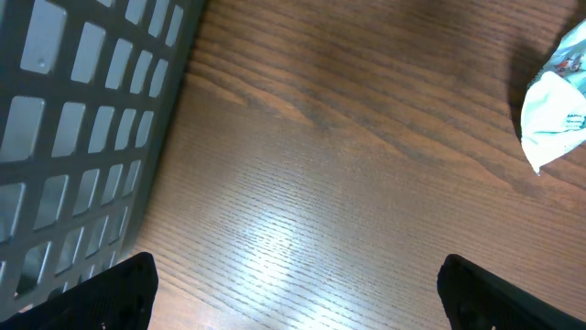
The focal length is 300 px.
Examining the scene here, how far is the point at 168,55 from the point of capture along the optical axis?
20.8 centimetres

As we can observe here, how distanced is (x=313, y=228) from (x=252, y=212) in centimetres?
5.5

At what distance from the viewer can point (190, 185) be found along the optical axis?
0.264 m

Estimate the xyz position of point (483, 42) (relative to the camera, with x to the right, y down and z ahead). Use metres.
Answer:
(0.144, -0.094, 0.225)

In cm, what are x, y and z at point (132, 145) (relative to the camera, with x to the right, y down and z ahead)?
(-11.0, -1.4, 19.9)

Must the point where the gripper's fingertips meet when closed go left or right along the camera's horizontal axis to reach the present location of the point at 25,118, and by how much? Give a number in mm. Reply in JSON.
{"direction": "left", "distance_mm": 103}

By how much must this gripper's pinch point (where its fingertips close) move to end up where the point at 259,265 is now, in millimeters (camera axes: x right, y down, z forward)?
(-30, 54, 166)

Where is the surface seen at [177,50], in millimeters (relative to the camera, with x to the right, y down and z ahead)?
(-88, -85, 219)

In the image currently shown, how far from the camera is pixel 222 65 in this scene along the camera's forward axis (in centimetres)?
25.2

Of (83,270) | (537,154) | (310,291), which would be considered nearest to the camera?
(83,270)

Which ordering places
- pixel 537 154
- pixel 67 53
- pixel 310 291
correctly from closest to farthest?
pixel 67 53
pixel 537 154
pixel 310 291

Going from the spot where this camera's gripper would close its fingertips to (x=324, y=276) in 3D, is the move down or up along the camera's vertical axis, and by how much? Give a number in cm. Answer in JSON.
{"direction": "down", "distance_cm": 6.1}

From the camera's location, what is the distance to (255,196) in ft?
0.844

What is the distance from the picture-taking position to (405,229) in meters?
0.243

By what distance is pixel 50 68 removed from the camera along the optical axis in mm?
116

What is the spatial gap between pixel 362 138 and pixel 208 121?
13.2 centimetres

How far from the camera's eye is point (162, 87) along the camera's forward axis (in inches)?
8.42

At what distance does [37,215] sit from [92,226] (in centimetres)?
5.1

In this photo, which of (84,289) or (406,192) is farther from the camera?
(406,192)

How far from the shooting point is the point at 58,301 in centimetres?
6.5

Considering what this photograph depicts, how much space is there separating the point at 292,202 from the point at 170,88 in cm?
13.4

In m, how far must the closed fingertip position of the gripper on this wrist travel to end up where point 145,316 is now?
0.050

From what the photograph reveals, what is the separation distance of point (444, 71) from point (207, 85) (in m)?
0.193

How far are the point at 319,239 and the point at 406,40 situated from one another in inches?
6.90

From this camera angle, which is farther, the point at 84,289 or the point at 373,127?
the point at 373,127

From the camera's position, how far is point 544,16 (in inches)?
8.59

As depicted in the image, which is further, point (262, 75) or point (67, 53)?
point (262, 75)
